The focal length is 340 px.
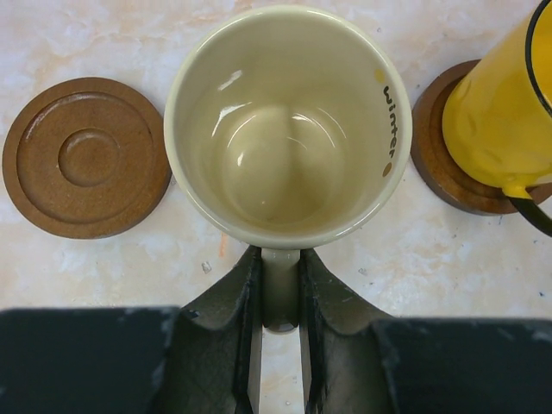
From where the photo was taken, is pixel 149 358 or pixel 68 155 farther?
pixel 68 155

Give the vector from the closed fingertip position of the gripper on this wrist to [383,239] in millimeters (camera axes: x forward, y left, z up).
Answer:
(77, -68, -2)

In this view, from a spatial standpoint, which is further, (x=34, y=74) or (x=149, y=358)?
(x=34, y=74)

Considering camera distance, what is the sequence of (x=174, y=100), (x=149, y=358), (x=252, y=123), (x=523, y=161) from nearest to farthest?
(x=149, y=358) → (x=174, y=100) → (x=252, y=123) → (x=523, y=161)

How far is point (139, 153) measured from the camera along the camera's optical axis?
0.222m

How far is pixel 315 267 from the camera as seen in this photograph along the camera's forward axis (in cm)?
11.0

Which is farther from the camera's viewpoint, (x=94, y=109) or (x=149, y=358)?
(x=94, y=109)

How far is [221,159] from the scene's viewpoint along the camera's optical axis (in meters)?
0.137

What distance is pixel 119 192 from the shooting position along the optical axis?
219 millimetres

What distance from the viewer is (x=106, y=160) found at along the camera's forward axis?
224 millimetres

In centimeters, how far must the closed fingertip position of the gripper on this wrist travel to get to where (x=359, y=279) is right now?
9.4

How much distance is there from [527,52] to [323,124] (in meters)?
0.095

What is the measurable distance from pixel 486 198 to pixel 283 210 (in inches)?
6.17

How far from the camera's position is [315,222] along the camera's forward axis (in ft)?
0.416

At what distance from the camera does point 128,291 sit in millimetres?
219

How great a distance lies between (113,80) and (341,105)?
6.83 inches

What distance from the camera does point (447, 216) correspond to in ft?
0.752

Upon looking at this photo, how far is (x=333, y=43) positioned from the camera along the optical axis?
4.38 inches

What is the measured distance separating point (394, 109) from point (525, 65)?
84mm

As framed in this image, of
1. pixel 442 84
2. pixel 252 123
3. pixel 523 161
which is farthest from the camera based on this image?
pixel 442 84

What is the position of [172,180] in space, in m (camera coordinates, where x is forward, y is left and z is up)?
(0.229, 0.073, 0.018)

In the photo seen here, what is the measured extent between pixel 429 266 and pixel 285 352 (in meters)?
0.111

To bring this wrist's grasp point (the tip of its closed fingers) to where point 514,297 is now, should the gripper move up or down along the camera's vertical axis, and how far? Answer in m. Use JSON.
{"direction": "down", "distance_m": 0.041}

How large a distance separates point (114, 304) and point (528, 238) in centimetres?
28.1

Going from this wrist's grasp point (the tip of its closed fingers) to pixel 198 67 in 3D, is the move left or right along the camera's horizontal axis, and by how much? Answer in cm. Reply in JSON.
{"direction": "left", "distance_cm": 2.7}

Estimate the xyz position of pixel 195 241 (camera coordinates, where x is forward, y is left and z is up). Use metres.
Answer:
(0.224, 0.057, -0.022)

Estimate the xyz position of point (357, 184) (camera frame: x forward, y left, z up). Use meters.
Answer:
(0.124, -0.028, 0.009)
